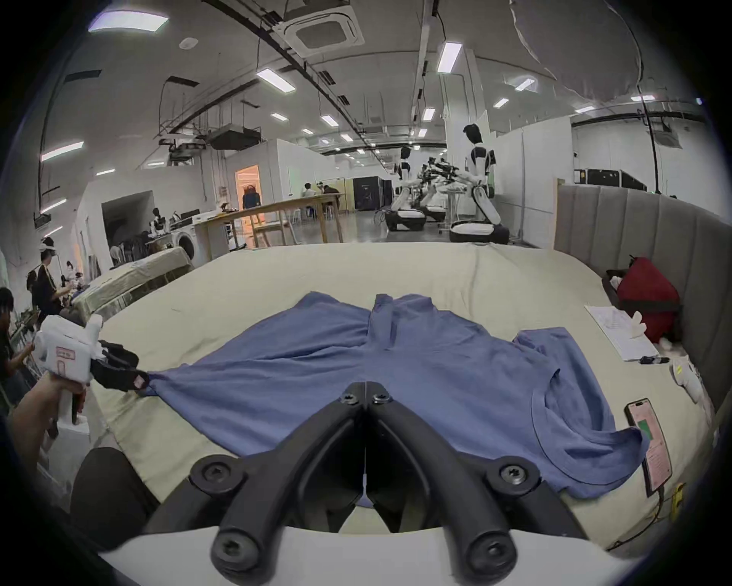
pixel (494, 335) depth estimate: 13.4 in
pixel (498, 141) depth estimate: 104.3 in
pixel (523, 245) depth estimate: 99.8 in
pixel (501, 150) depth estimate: 104.1 in
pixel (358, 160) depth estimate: 286.5 in
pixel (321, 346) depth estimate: 13.0 in
